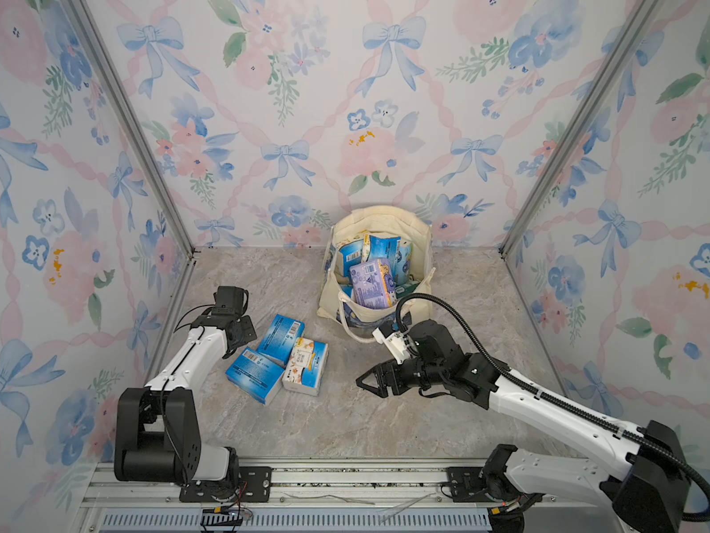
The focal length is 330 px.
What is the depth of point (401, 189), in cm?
108.7
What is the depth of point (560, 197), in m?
0.997
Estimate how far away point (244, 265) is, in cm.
118.9
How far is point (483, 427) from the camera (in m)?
0.843
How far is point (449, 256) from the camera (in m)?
1.225
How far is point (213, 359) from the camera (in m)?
0.581
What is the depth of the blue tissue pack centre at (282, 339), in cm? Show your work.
Edge pixels: (272, 359), (292, 319)
True size ≈ 12.5 cm
Size in pixels = √((292 - 272)² + (359 - 319)²) = 45 px
Depth = focal length × true size / size in pixels = 330 × 12.5 / 45 = 91.7 cm
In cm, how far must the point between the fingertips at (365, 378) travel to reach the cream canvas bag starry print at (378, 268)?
26.8
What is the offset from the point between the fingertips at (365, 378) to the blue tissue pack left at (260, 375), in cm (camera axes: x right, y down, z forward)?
-26.1, 2.2, 10.2
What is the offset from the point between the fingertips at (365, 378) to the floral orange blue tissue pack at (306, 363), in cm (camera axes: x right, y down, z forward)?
-14.2, -0.3, 12.3
